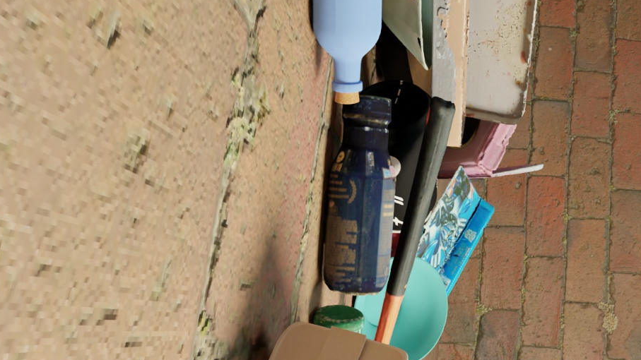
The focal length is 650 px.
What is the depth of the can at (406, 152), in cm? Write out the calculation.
Edges: (367, 87), (400, 231)
True span: about 14.4 cm
Span in pixels = sqrt((400 - 367)^2 + (231 - 87)^2) = 148 px
Depth = focal length * true span / span in pixels = 650 * 14.4 / 148 = 63.2 cm
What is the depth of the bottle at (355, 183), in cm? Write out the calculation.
Edges: (368, 96), (353, 294)
True span: about 16.3 cm
Span in pixels = sqrt((368 - 353)^2 + (294 - 96)^2) = 199 px
Depth = focal length * true span / span in pixels = 650 * 16.3 / 199 = 53.2 cm
